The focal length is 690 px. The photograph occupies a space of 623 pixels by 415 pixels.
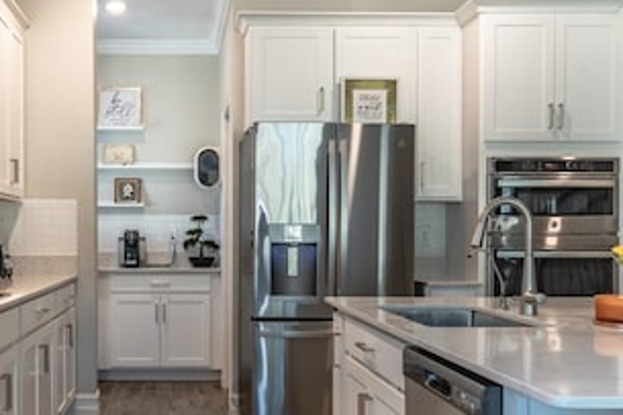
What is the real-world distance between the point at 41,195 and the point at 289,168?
5.24 feet

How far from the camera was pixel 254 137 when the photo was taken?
399 cm

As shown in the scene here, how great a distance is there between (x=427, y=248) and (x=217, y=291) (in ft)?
5.31

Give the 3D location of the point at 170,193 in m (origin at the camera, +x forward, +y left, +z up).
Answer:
(5.84, 1.22, 0.12)

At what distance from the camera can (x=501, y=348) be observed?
5.53 ft

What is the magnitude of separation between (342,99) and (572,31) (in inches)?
54.8

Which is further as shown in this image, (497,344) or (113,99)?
(113,99)

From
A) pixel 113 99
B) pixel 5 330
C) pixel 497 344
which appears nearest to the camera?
pixel 497 344

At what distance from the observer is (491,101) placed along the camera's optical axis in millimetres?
4409

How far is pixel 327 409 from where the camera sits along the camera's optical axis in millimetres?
3972

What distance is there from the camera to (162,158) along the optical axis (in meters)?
5.84

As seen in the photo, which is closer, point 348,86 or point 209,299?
point 348,86

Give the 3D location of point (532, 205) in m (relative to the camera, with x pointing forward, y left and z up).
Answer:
(4.35, -1.25, 0.00)

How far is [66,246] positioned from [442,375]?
312 centimetres

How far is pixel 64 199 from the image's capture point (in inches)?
166

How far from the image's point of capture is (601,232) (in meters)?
4.36

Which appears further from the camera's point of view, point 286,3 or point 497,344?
point 286,3

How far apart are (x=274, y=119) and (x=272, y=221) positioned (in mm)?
736

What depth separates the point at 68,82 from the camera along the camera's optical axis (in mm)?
4274

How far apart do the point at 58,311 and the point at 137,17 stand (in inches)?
103

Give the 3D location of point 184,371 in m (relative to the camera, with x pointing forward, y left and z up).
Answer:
(5.33, 1.00, -1.30)

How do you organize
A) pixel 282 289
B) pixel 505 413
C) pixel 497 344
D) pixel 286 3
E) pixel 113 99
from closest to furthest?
pixel 505 413, pixel 497 344, pixel 282 289, pixel 286 3, pixel 113 99

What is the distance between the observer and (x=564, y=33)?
14.8 feet
